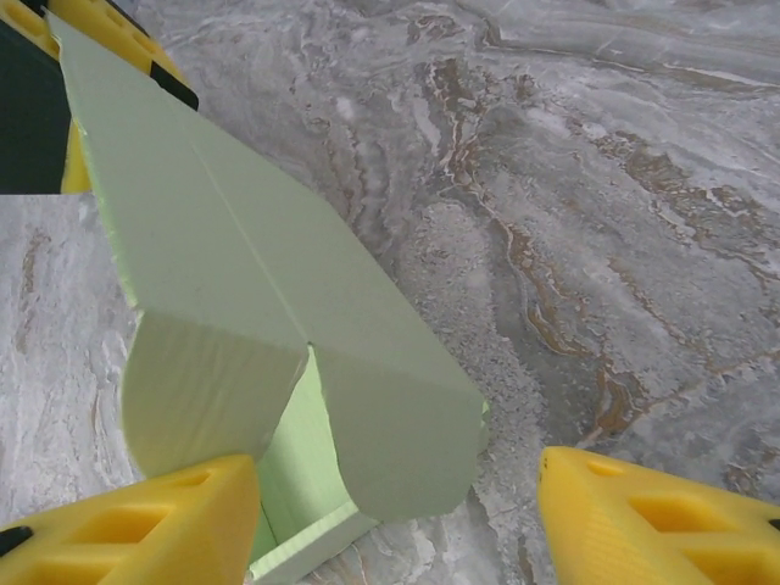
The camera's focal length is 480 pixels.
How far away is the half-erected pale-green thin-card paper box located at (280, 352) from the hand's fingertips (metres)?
Approx. 0.033 metres
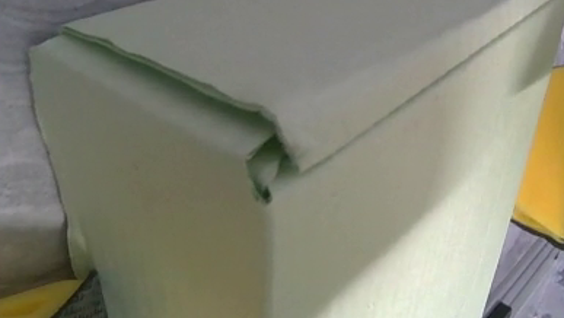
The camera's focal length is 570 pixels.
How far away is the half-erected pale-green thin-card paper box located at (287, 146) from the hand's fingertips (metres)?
Approx. 0.048 metres
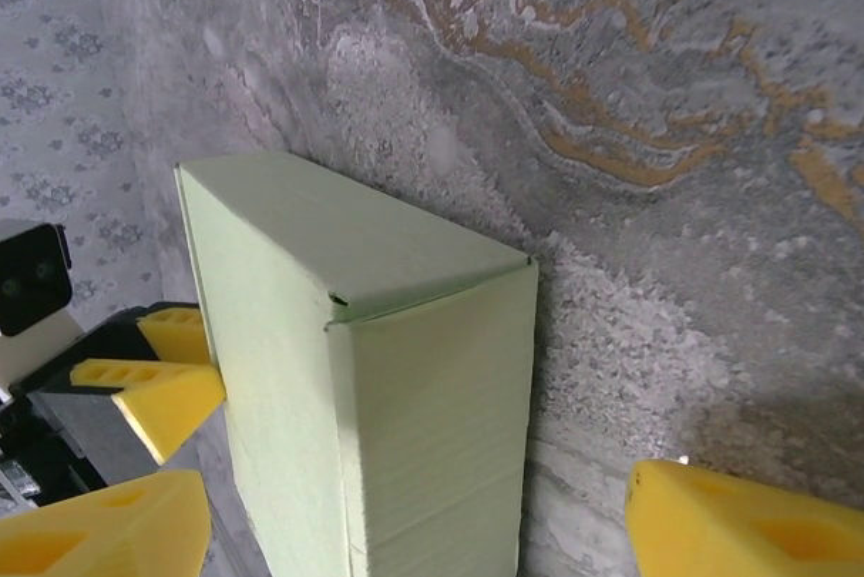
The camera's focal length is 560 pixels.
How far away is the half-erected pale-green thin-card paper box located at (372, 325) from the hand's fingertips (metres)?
Approx. 0.030 metres
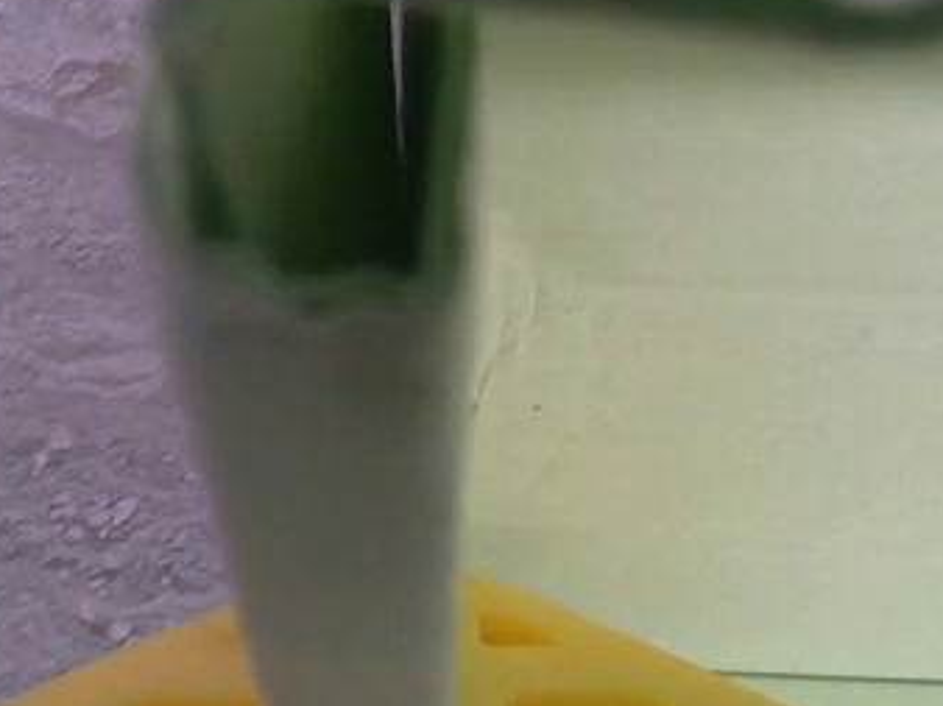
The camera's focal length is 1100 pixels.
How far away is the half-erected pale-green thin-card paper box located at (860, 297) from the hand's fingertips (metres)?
Approx. 0.047 metres
